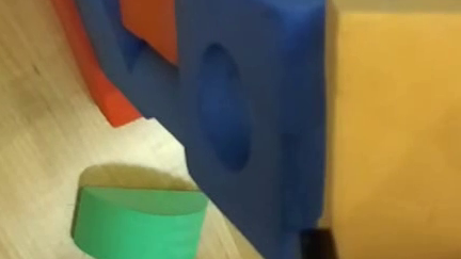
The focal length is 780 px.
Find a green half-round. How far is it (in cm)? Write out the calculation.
Position in the image: (142, 231)
Opposite edges: (73, 226), (201, 232)
Size in the image = √((201 - 73)² + (232 - 226)²) = 128 px
True size ≈ 7.7 cm
Distance from the camera = focal length × true size / size in the image = 780 × 7.7 / 128 = 46.9 cm
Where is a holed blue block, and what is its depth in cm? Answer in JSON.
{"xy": [277, 91], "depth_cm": 19.5}
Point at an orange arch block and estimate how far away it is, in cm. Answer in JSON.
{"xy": [432, 150], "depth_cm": 16.5}
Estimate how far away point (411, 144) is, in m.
0.165
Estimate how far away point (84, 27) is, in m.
0.396
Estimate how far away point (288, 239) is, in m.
0.214
